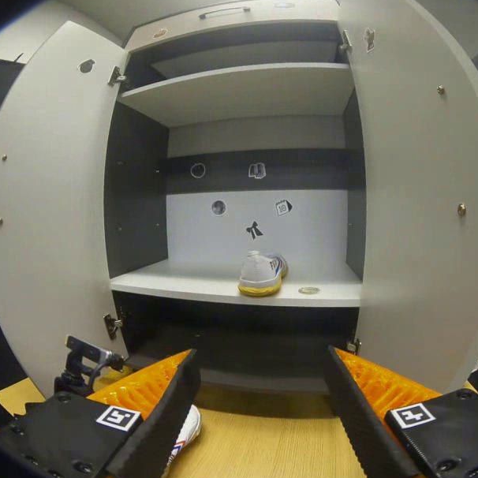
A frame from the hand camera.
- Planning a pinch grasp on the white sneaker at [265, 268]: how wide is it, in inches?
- Probably around 2.6 in.
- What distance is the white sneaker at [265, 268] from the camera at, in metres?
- It's 0.379 m away.
